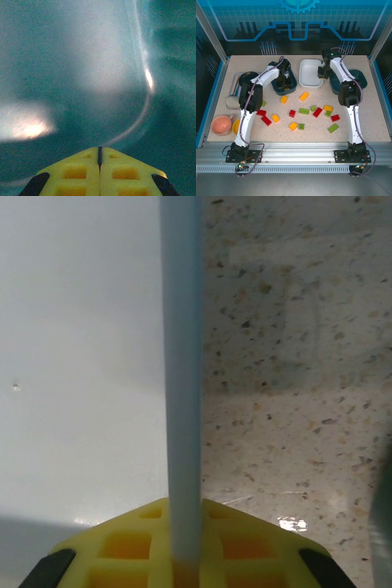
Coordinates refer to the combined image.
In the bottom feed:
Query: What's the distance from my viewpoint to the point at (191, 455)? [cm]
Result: Its depth is about 5.8 centimetres.
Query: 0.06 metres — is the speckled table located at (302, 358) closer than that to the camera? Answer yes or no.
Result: No
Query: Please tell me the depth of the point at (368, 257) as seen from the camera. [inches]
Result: The depth is 3.9 inches.
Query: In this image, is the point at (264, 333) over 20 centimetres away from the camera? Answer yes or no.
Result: No
